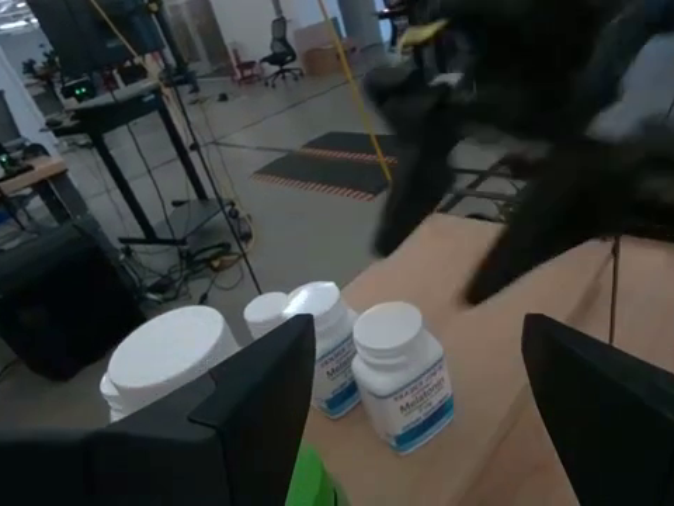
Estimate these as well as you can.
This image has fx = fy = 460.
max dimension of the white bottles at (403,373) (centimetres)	9.1
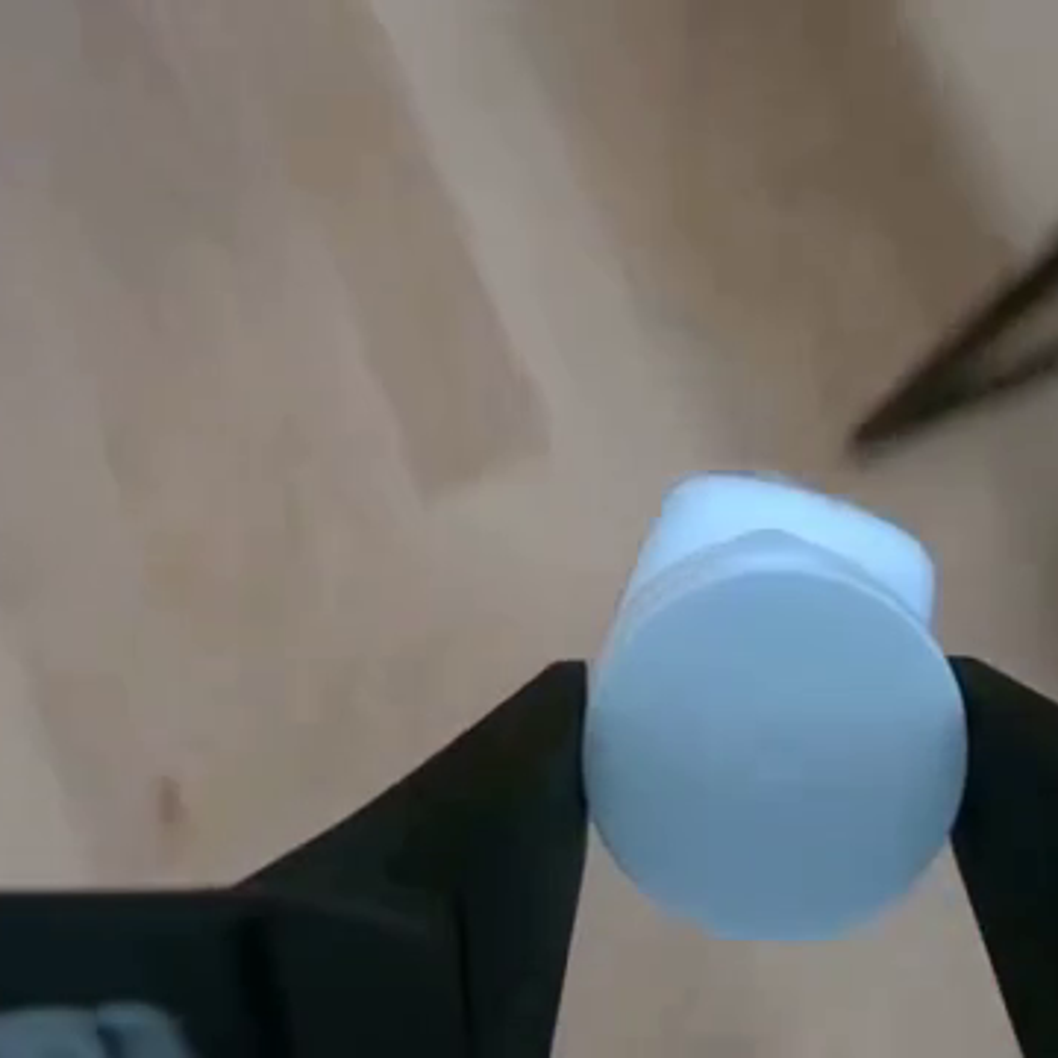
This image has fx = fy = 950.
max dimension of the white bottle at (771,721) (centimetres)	5.2
